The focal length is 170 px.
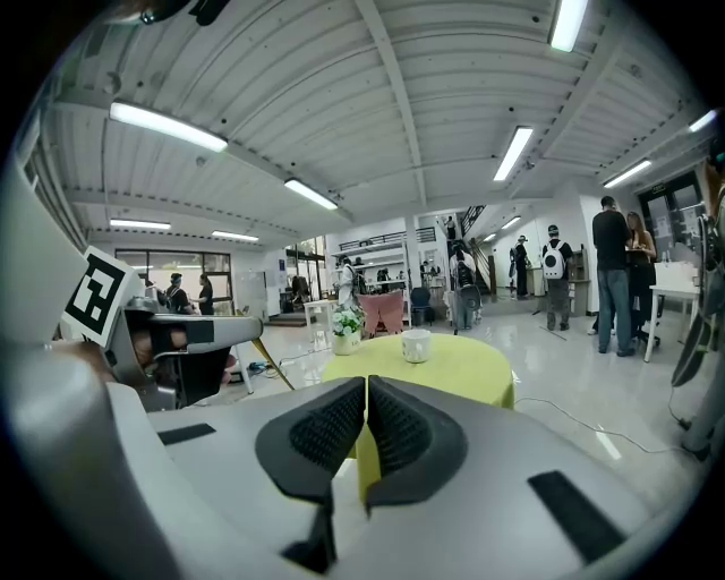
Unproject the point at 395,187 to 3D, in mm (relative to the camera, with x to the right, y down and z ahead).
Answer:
(623, -2227, 3277)

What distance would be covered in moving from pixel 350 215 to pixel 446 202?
250.8 centimetres

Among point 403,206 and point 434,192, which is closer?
point 434,192

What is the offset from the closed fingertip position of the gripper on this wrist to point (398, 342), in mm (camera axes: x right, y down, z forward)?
(149, 171, 637)

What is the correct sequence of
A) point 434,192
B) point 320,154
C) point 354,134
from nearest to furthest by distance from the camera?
point 354,134 → point 320,154 → point 434,192

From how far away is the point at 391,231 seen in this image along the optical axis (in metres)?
5.550

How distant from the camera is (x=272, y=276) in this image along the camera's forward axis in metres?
5.728

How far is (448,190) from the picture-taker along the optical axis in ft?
11.190

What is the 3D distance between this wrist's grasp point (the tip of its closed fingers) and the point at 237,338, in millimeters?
119

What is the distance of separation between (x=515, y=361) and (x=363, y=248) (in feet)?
11.627

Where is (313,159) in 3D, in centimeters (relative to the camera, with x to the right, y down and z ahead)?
(-81.7, -205.0, 218.5)

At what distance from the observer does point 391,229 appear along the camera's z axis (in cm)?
554.6

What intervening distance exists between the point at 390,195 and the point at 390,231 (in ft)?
6.510

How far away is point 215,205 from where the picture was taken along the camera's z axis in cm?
271.2

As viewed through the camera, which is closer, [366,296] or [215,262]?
[366,296]

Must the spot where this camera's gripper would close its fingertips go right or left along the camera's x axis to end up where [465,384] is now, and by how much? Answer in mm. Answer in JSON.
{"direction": "right", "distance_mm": 263}

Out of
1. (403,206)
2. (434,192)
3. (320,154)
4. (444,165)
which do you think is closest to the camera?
(320,154)

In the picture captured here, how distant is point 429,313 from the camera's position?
382.6 centimetres

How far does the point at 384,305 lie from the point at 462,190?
3373 millimetres

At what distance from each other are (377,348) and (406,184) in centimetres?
357.5

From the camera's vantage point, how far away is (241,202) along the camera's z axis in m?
2.881

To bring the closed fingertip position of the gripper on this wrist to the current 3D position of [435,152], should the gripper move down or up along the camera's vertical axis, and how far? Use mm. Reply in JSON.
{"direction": "up", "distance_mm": 2287}

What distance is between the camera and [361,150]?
83.75 inches

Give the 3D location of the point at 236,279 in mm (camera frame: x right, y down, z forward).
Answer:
(-4389, -450, 4972)

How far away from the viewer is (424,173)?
2.800 metres

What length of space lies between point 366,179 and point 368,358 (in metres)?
3.305
